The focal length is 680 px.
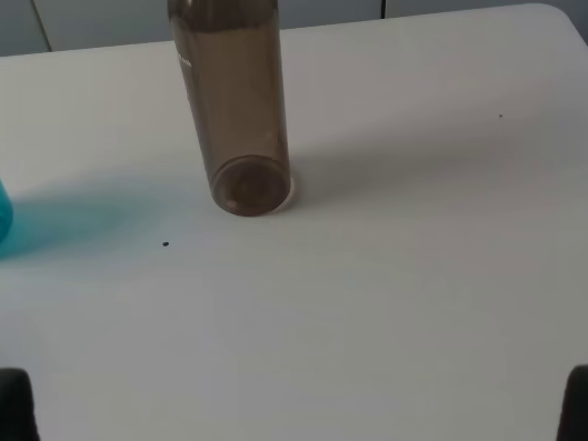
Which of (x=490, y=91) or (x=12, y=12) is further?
(x=12, y=12)

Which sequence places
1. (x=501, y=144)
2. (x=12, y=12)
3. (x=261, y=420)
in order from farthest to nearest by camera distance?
(x=12, y=12), (x=501, y=144), (x=261, y=420)

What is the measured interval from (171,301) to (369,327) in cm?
13.3

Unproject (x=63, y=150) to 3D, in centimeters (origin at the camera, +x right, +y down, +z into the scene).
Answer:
(-19.2, -5.8, 56.1)

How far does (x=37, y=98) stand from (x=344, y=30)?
11.77 inches

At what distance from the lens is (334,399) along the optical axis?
0.406 m

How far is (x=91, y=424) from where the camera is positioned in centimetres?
40.0

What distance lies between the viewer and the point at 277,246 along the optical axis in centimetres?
48.7

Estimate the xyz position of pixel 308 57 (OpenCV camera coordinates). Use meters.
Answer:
(0.014, -0.155, 0.644)

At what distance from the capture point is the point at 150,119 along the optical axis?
586 millimetres

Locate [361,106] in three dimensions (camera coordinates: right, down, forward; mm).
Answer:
(59, -100, 591)

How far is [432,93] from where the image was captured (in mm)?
597

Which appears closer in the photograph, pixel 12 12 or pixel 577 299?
pixel 577 299

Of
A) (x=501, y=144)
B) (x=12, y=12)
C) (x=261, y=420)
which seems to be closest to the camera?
(x=261, y=420)

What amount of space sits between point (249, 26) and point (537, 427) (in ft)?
0.925

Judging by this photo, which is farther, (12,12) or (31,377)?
(12,12)

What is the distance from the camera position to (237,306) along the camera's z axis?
452 millimetres

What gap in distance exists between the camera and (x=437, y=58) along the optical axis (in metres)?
0.633

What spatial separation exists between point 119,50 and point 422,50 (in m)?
0.292

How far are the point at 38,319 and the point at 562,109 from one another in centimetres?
44.3

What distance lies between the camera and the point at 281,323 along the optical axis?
442 millimetres

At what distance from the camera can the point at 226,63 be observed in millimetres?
409

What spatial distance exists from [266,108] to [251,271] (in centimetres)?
11.3
